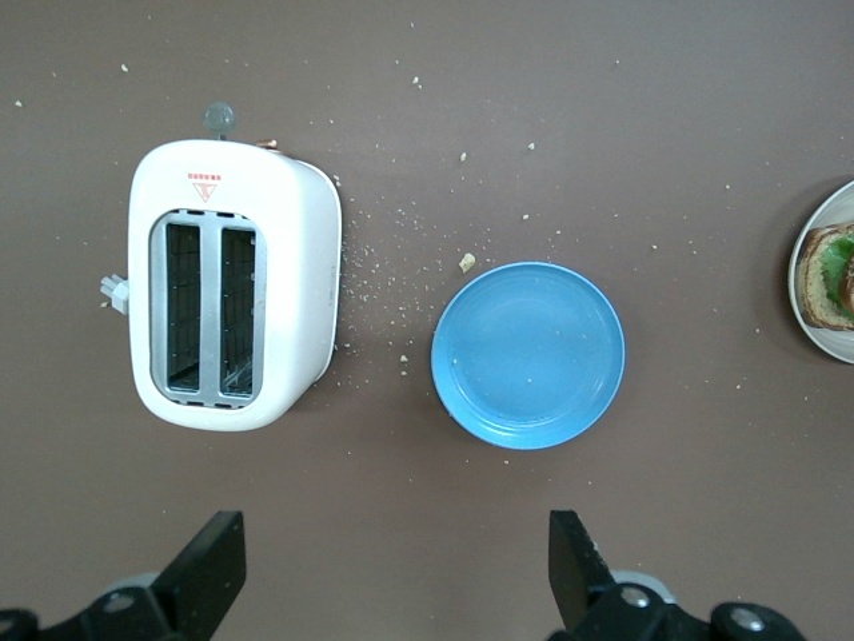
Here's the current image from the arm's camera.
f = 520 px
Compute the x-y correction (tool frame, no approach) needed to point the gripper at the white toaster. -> Approximately 14.7 cm to the left and 6.6 cm up.
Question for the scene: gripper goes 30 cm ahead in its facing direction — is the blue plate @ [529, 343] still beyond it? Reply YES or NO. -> YES
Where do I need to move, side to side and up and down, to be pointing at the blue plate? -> Translate 11.3 cm to the right and 1.0 cm up.
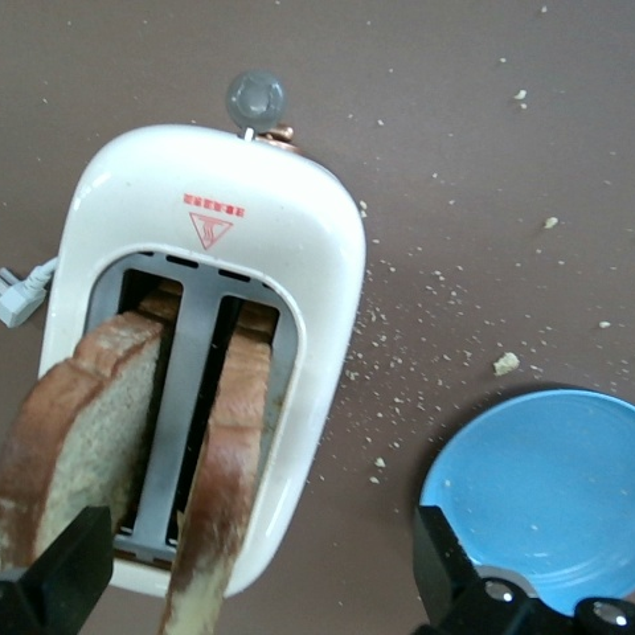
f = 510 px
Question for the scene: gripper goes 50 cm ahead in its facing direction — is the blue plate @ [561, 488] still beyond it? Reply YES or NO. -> NO
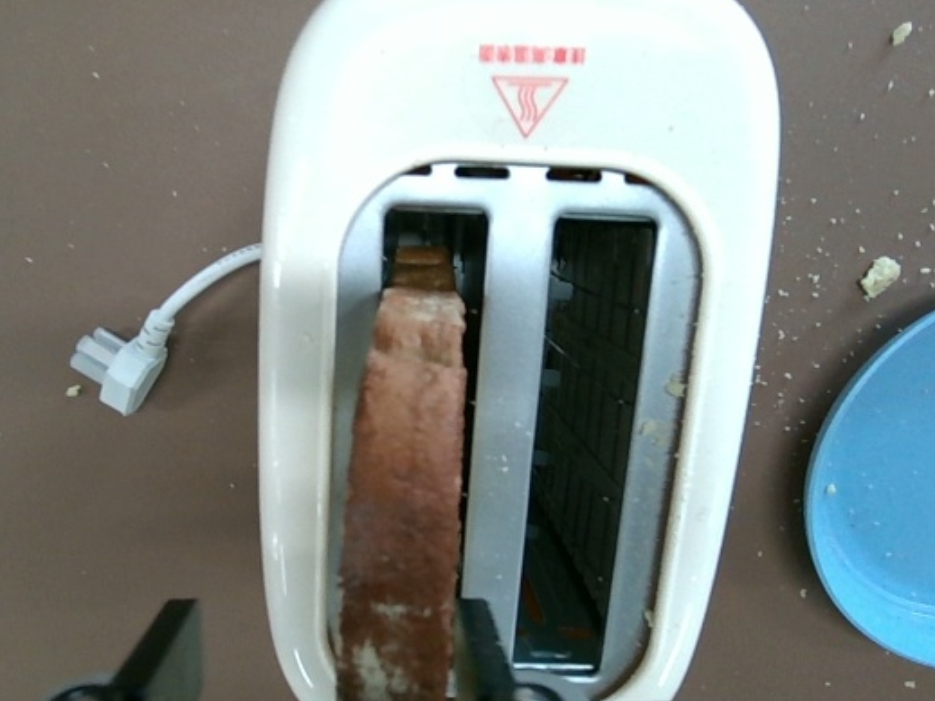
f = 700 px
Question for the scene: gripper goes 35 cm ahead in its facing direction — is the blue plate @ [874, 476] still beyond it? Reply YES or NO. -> NO
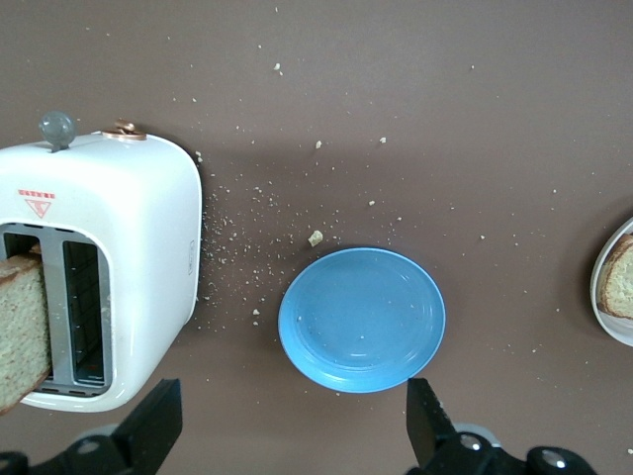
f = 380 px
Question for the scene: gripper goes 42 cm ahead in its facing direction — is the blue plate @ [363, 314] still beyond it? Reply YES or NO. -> NO
